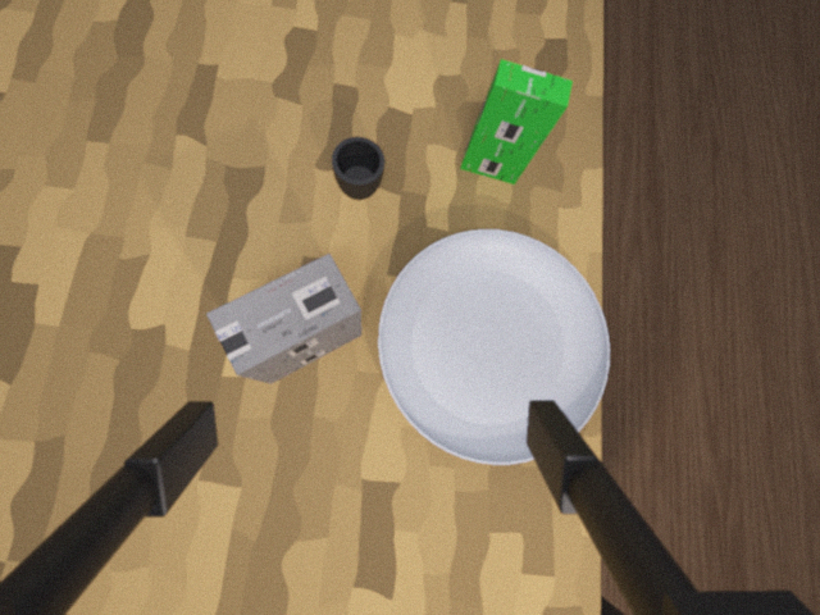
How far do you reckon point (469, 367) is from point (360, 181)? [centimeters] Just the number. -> 21.8
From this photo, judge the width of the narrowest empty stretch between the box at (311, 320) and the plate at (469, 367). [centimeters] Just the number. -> 1.7
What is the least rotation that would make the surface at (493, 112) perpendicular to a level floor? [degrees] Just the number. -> 0
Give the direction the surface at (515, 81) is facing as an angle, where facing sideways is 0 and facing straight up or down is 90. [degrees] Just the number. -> 89
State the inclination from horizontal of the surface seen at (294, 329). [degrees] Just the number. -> 0
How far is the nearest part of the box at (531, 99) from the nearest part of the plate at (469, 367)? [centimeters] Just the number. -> 7.2
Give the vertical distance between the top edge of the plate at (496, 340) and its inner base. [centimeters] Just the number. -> 2.9
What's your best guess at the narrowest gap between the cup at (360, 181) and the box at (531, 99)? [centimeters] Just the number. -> 9.0
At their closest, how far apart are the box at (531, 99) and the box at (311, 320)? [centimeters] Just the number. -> 19.9
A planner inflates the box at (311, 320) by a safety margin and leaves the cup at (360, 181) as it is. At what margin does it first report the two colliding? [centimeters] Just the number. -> 10.1
